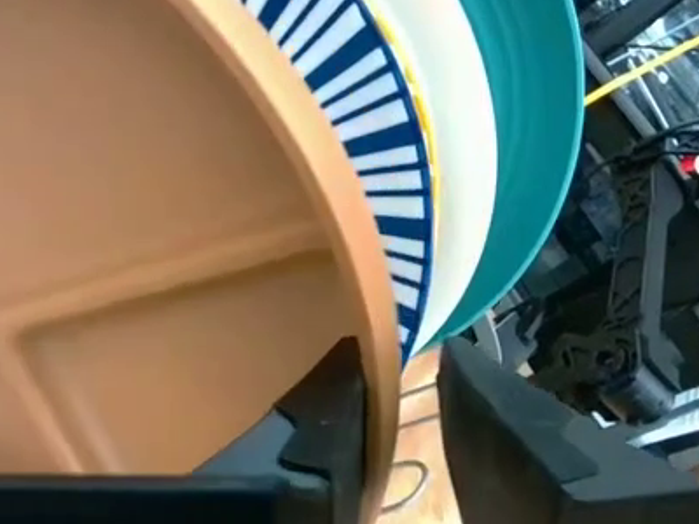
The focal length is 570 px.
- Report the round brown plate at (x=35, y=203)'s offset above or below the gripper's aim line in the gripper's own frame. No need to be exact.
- Up by 3 cm
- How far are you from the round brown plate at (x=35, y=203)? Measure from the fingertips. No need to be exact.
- Around 8 cm
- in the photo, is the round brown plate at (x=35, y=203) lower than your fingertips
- No
